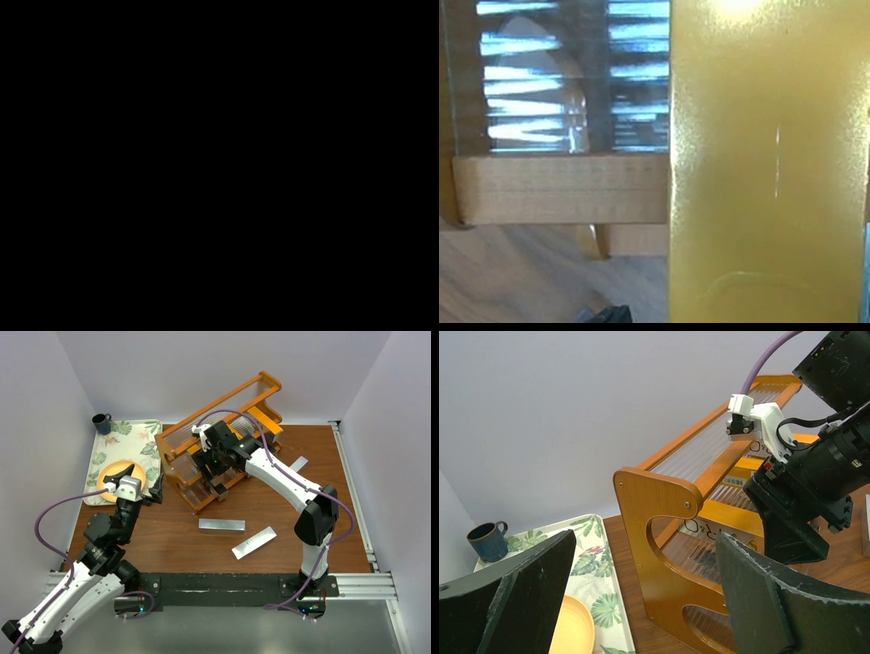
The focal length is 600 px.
Camera distance of point (x=770, y=273) (centimetres)? Leave out the unit.
11.5

How far off is point (x=812, y=322) from whoever took this picture (centimetres)? Leave out the unit.
11.3

Please compute the straight-line distance between the orange-gold toothpaste carton @ (x=774, y=218) and point (x=455, y=8). Give it in centimetres. Leave out the unit.
10.9

How far into the scene is the orange-gold toothpaste carton @ (x=774, y=218), counting from the camera (centimetres)? Leave out the unit.
11.4

Check whether the distance from the camera to point (x=678, y=108) exceeds 5 centimetres. Write 1 for yes and 0 for no.
1

What distance separates point (x=605, y=300) from the camera (centimetres)? Leave out the unit.
34.2

